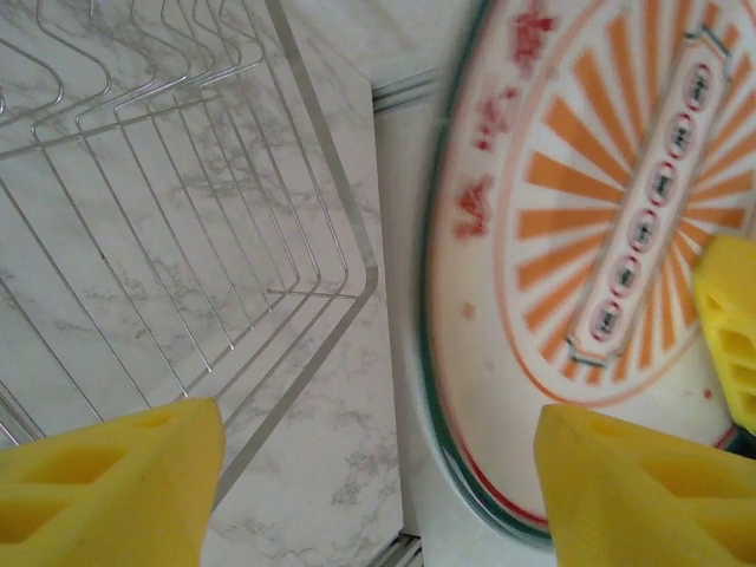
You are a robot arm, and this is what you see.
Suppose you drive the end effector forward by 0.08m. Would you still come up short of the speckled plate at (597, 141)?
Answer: No.
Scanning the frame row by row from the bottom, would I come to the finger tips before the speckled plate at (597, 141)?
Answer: Yes.
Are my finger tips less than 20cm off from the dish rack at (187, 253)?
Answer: No.
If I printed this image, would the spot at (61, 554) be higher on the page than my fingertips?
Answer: No.
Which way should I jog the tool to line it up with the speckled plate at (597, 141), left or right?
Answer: right
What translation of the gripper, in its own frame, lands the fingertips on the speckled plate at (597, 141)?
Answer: Right: 0.049m / up: 0.049m / forward: 0.039m.
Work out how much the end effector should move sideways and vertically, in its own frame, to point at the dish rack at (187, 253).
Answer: Left: 0.169m / down: 0.102m.
